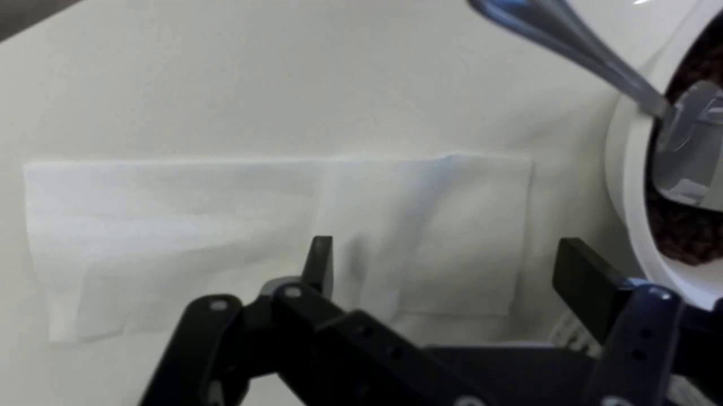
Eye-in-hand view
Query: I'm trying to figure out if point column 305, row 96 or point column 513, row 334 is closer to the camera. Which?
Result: Point column 305, row 96.
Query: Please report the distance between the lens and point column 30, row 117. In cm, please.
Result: 16.9 cm.
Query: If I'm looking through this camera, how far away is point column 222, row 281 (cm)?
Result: 19.4 cm.
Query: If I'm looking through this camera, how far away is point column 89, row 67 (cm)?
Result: 16.8 cm.
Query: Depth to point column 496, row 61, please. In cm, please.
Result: 18.6 cm.
